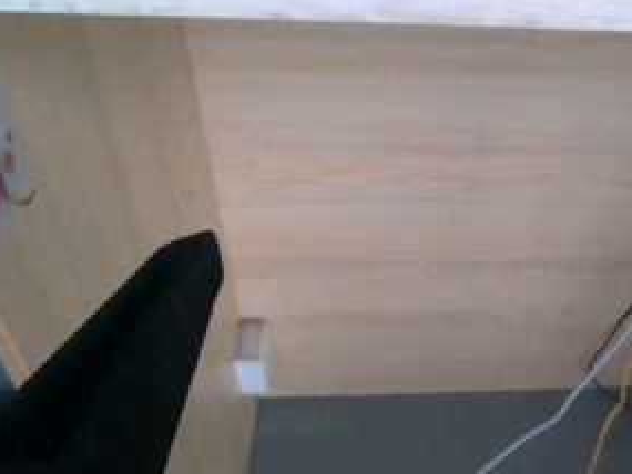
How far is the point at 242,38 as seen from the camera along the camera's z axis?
0.811 meters

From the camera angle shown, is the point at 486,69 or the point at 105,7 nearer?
the point at 105,7

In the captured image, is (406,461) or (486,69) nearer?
(486,69)

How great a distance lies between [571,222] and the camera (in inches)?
37.85

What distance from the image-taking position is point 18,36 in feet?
1.452

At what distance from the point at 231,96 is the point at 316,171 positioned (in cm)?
13.4

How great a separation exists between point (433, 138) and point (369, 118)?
80mm

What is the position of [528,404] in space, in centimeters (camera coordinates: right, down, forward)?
(35.1, 27.9, 118.1)

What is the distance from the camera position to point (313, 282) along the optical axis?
1.051 metres

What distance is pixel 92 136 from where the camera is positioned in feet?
1.773

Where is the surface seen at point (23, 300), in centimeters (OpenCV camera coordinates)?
(-15.0, 3.5, 43.1)

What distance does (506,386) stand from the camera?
47.67 inches

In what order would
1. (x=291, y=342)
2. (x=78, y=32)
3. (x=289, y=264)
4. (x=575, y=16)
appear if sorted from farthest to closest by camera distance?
1. (x=291, y=342)
2. (x=289, y=264)
3. (x=78, y=32)
4. (x=575, y=16)

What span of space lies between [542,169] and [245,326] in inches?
18.22

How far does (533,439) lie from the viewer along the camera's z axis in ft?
3.731

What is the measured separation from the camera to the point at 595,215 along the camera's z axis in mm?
950

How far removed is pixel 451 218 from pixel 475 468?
41.8cm

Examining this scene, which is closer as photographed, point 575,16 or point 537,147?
point 575,16

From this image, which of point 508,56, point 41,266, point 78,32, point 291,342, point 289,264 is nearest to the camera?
point 41,266

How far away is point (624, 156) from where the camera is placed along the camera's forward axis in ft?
2.906

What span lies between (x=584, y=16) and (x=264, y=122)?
635mm

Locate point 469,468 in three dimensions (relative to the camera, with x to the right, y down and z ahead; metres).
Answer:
(0.237, 0.361, 1.116)

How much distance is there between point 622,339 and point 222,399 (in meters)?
0.609
